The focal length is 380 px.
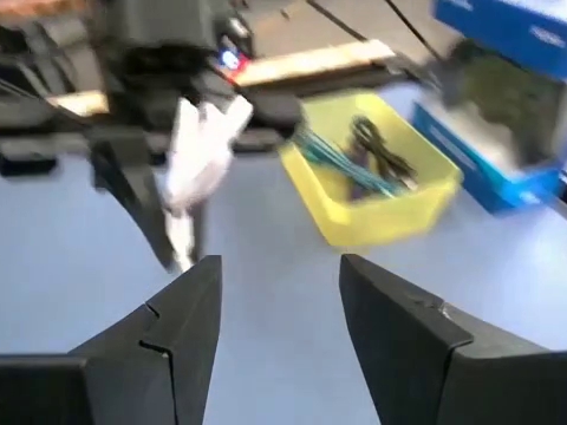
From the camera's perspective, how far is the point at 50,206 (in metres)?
0.43

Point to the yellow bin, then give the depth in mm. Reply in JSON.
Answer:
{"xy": [372, 168], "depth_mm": 437}

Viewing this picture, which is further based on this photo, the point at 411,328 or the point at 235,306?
the point at 235,306

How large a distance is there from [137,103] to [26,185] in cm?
34.9

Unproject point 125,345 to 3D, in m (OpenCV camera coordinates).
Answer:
(-0.024, 0.020, 0.057)

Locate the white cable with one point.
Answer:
(197, 159)

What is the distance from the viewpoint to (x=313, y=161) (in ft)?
1.50

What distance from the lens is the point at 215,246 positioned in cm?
37.6

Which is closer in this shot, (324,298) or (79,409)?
(79,409)

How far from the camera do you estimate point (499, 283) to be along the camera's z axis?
335mm

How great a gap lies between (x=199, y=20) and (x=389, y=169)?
28.3cm

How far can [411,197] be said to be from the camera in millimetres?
332

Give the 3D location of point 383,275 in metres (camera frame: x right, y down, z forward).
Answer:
(0.023, 0.015, 0.092)

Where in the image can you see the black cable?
[380, 139]

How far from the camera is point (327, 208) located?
334 mm

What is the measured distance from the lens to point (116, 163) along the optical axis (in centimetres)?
18.8

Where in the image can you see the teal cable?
[327,150]

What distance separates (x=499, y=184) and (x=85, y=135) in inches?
14.07

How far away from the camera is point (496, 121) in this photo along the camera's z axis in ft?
1.25

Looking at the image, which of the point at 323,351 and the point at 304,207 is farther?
the point at 304,207

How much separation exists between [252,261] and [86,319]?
154mm
